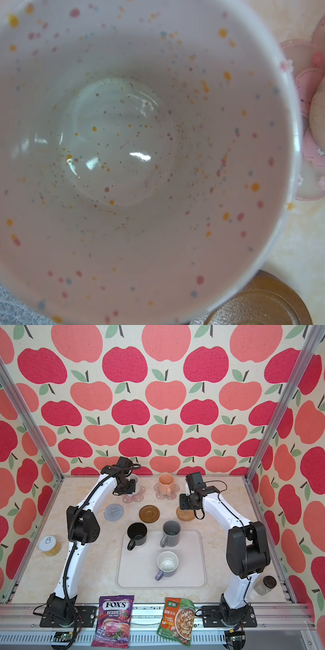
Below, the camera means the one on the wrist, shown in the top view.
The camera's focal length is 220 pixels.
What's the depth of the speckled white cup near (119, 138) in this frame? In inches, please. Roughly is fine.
5 inches

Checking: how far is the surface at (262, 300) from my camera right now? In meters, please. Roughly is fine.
0.19 meters

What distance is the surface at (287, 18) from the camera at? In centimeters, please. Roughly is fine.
20 centimeters

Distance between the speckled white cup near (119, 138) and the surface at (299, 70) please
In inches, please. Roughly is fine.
6 inches

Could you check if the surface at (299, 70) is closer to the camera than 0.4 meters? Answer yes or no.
yes

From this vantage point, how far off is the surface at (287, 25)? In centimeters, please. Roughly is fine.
20 centimeters

